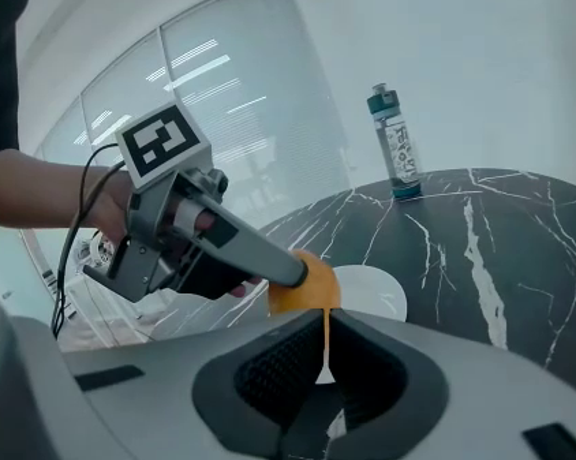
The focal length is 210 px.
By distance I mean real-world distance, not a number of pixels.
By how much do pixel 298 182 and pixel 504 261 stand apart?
1.413m

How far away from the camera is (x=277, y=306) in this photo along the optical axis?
16.7 centimetres

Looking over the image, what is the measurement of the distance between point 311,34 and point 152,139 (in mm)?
1632

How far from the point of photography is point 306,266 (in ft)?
0.543

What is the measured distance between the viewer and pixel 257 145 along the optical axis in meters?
1.440

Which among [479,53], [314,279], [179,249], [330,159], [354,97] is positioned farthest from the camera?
[330,159]

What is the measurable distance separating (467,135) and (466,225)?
0.502 meters

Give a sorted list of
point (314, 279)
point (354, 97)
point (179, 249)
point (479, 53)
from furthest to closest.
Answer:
point (354, 97) > point (479, 53) > point (179, 249) > point (314, 279)

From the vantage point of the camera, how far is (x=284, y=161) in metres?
1.456

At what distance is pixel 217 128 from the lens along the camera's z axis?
1.434m

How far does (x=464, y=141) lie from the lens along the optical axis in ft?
1.617

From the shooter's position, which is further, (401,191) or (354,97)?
(354,97)

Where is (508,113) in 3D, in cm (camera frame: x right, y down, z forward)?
(57.5, -30.3, 30.2)

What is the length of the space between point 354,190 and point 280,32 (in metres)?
1.393

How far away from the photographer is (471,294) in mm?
146

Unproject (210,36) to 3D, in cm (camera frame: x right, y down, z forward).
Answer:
(-66.4, -142.9, 117.4)

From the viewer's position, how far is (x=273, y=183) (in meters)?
1.526

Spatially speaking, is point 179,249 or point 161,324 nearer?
point 179,249

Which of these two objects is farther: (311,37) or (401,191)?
(311,37)

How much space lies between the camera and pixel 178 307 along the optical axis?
397 millimetres

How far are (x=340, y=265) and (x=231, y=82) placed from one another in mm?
1579

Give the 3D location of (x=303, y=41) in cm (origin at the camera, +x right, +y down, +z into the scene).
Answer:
(5.2, -132.8, 112.4)

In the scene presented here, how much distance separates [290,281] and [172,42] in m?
2.080
